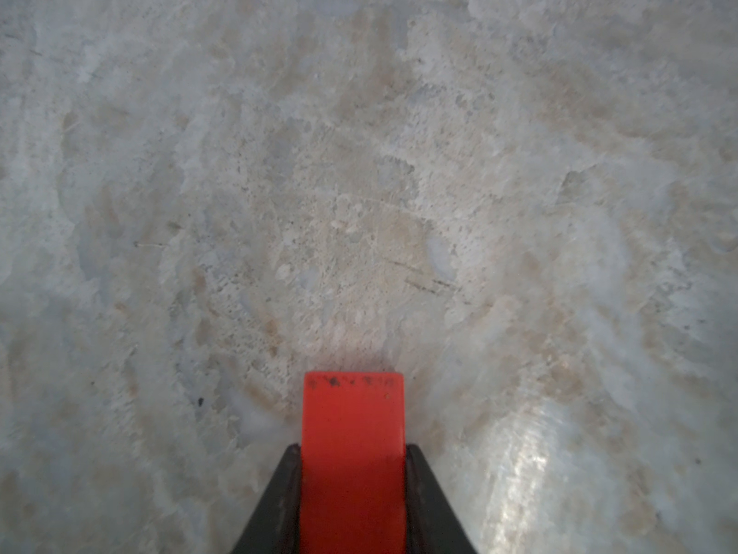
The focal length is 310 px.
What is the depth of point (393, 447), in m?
0.089
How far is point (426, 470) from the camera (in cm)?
8.2
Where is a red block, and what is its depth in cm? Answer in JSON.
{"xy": [352, 516], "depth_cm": 8.5}
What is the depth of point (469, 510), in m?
0.097
